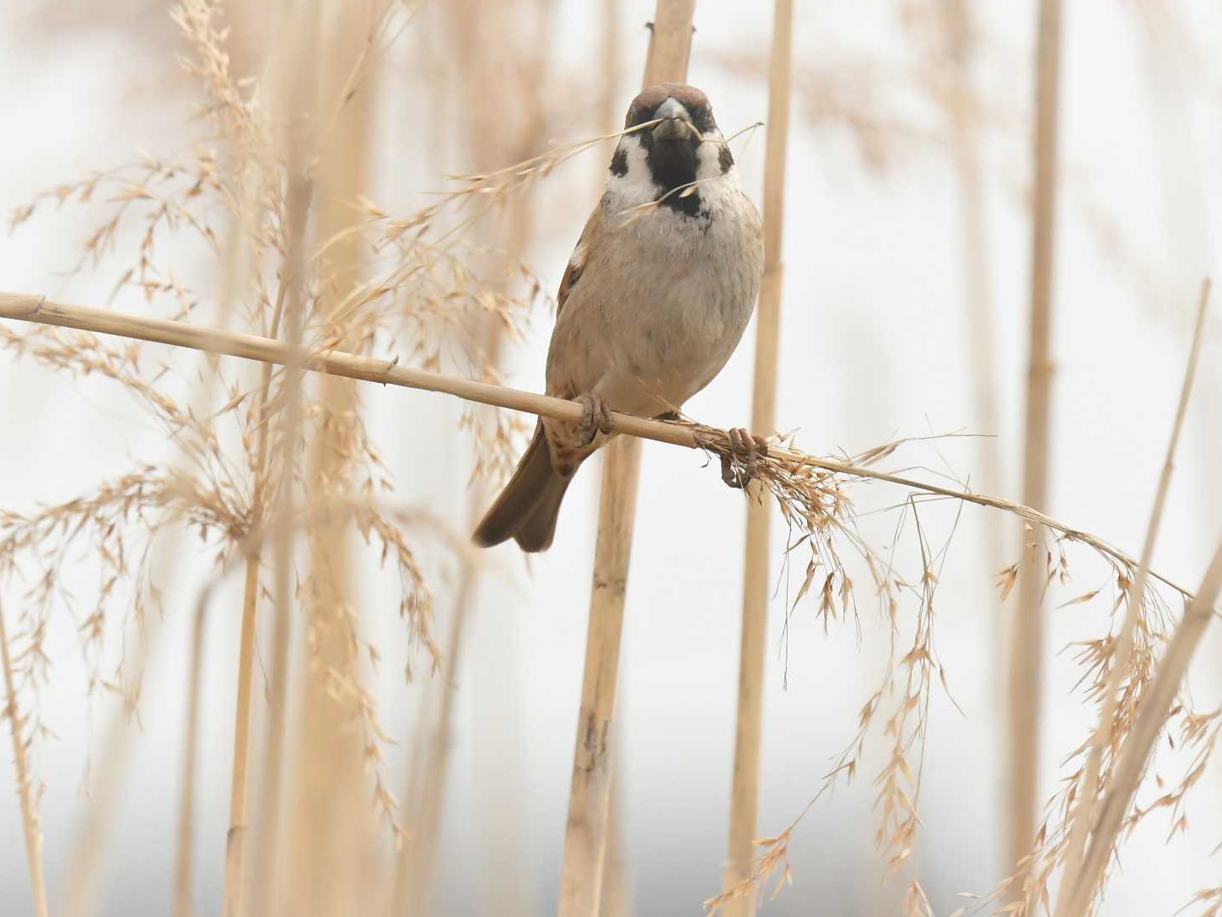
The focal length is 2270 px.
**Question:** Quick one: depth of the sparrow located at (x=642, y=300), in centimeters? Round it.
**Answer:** 57

